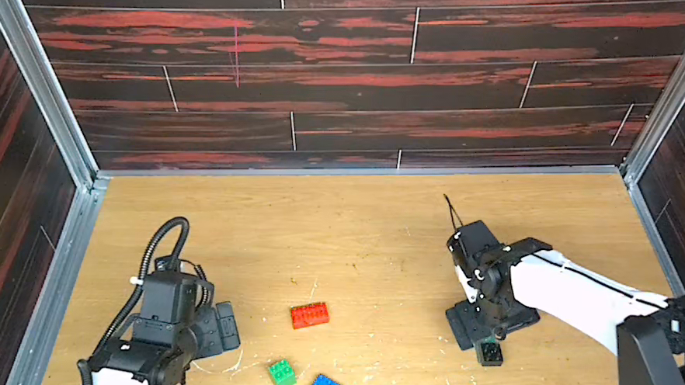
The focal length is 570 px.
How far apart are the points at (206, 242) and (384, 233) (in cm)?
35.2
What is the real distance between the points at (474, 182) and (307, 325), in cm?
49.0
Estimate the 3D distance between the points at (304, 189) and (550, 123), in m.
0.525
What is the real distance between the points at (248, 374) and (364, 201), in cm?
43.3
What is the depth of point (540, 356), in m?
0.957
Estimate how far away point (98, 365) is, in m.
0.578
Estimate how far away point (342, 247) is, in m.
1.108
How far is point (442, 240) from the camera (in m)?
1.115
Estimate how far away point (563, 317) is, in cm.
62.5
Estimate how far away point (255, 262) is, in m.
1.082
